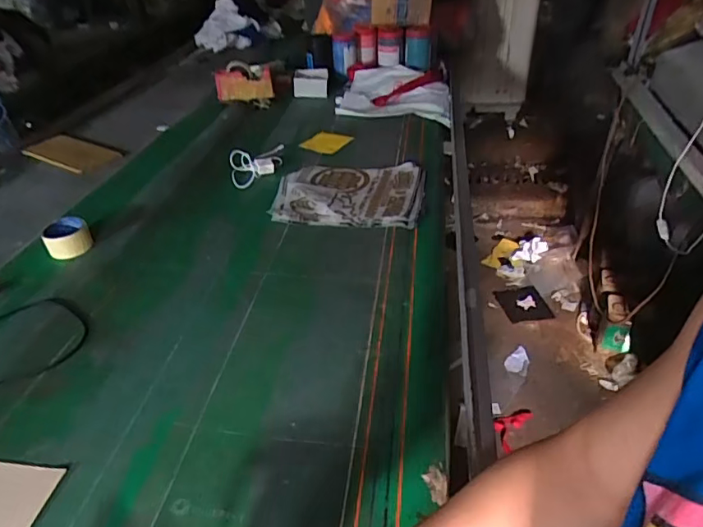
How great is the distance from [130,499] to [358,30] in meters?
1.702

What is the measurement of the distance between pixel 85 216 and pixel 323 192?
0.555 m

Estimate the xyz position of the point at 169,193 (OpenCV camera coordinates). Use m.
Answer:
(-0.430, -0.166, 1.180)

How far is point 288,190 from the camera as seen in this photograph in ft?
3.846

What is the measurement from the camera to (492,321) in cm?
198.4

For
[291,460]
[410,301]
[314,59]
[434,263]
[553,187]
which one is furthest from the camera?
[553,187]

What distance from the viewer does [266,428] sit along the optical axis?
0.677 m

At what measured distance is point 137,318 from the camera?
2.874ft

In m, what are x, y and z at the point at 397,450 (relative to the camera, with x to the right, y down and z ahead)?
(0.060, 0.242, 0.647)

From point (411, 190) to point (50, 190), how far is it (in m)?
0.877

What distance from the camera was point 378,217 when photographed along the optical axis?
3.487ft

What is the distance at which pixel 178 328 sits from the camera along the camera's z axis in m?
0.841

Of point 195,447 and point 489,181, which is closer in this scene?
point 195,447

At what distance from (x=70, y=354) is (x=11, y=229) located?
45.6cm

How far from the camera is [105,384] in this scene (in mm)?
752

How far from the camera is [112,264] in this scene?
0.957 metres

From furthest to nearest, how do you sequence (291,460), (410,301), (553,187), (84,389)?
1. (553,187)
2. (410,301)
3. (84,389)
4. (291,460)

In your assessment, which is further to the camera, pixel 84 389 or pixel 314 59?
pixel 314 59

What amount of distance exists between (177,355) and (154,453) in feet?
0.582

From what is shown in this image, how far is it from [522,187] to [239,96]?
157.1cm

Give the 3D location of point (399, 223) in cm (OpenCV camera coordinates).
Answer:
(10.1, -8.4, 104.9)

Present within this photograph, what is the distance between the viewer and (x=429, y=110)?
62.02 inches

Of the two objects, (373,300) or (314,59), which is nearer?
(373,300)
